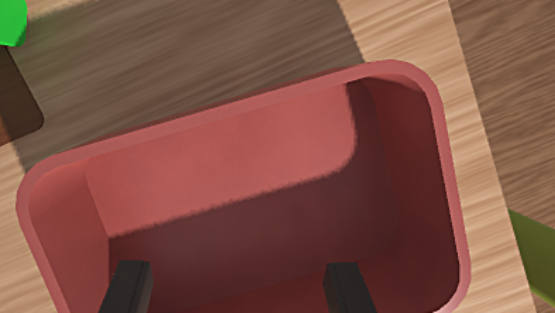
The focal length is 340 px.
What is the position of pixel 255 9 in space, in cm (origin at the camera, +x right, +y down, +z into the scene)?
(-1.6, -10.0, 22.7)

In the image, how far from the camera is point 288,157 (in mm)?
248

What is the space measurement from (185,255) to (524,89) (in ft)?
3.755

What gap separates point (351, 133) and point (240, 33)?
0.346ft

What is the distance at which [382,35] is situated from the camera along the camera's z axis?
242 mm

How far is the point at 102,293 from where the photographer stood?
0.214 meters

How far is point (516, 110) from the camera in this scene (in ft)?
3.487

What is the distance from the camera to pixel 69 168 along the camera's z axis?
0.199 metres

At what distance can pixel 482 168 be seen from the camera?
0.274 m

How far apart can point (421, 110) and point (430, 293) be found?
0.112m

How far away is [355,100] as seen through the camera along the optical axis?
0.246m

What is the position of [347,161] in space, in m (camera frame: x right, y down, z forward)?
(0.049, 0.003, 0.255)

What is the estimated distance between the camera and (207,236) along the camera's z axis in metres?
0.252

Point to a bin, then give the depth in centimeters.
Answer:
[257,222], 25.5 centimeters
